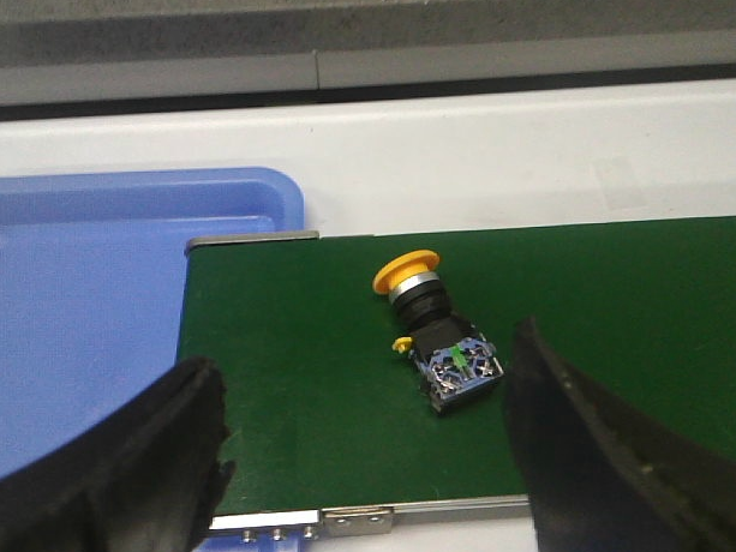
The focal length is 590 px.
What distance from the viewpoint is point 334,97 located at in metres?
0.500

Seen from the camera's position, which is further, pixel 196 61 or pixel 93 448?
pixel 196 61

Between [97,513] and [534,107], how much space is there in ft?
1.579

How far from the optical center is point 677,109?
1.593 feet

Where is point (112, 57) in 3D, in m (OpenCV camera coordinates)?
(-0.191, -0.163, 0.435)

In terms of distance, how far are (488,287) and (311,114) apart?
0.243m

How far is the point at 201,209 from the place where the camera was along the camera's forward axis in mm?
428

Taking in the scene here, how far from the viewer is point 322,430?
0.960 feet

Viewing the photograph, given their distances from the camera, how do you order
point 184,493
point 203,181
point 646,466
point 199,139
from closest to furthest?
point 646,466 → point 184,493 → point 203,181 → point 199,139

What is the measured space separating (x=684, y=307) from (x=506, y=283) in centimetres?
9.5

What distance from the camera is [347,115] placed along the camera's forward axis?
0.489m

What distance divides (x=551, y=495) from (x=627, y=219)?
378mm

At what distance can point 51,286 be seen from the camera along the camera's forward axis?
1.343ft

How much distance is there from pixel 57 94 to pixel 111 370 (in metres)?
0.241

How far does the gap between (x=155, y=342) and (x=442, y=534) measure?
213 mm

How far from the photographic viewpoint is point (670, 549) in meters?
0.066

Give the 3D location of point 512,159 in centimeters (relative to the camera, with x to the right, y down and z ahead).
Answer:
(11.4, -9.2, 46.3)

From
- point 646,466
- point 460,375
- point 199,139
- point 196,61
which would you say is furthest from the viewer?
point 199,139

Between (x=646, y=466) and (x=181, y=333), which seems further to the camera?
(x=181, y=333)

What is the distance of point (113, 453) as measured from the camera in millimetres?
79

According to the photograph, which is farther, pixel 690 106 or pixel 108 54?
pixel 690 106

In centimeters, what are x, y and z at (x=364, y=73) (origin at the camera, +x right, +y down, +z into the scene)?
(-0.3, -16.4, 47.1)

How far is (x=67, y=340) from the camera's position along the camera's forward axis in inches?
15.36
